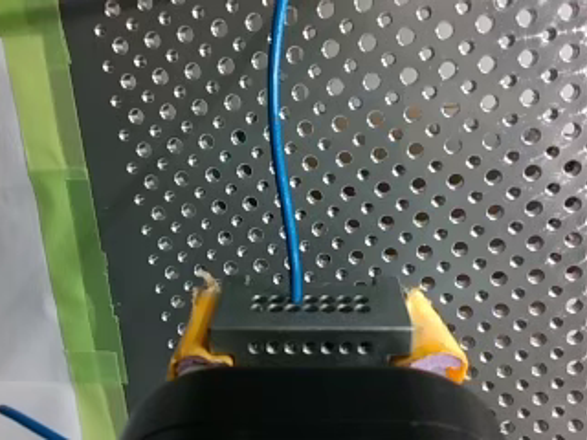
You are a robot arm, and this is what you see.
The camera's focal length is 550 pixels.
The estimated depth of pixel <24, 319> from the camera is 39.0 cm.
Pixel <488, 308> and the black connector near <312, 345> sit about 24.5 cm from each other.
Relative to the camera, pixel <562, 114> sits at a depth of 29.0 cm.
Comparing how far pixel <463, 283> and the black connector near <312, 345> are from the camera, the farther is pixel <463, 283>.
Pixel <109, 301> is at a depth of 37.0 cm.
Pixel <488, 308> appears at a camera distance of 32.5 cm.
